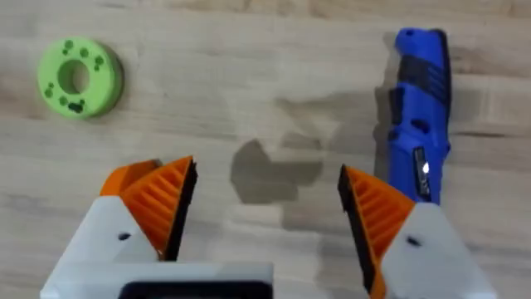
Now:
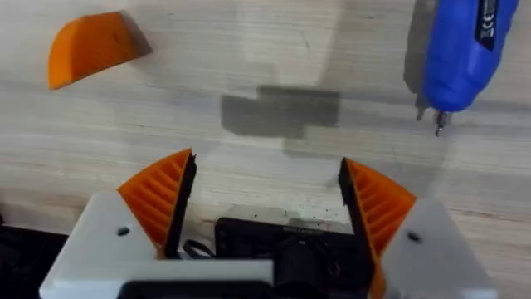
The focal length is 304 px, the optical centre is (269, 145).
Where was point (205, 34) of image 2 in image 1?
[220, 174]
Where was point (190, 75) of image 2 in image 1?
[203, 205]
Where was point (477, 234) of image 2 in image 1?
out of view
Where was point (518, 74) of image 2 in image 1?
[465, 216]
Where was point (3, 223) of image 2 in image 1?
out of view
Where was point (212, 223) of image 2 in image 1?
out of view
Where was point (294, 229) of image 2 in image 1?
out of view
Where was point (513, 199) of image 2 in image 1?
out of view
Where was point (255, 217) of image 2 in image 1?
out of view
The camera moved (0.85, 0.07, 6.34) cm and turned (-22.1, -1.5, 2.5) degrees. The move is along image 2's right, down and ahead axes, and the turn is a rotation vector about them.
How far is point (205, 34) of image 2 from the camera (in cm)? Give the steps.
In image 1: (220, 174)
Lens distortion: small
Without the rotation = (220, 174) rotated by (22.1, 1.5, -2.5) degrees = (225, 56)
Shift in y = 56 - 34 = 22 px
Pixels from centre = 56 - 145 = -89 px
Depth = (focal length * move down - pixels from centre * move ahead) / shift = (304 * 0.07 - (-89) * 6.34) / 22 = (21.28 - (-564.26)) / 22 = 585.54 / 22 = 26.6 cm
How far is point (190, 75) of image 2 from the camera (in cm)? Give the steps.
In image 1: (203, 205)
Lens distortion: small
Without the rotation = (203, 205) rotated by (22.1, 1.5, -2.5) degrees = (212, 89)
Shift in x = 212 - 190 = 22 px
Pixels from centre = 212 - 269 = -57 px
Depth = (focal length * move right - pixels from centre * move ahead) / shift = (304 * 0.85 - (-57) * 6.34) / 22 = (258.4 - (-361.38)) / 22 = 619.78 / 22 = 28.2 cm
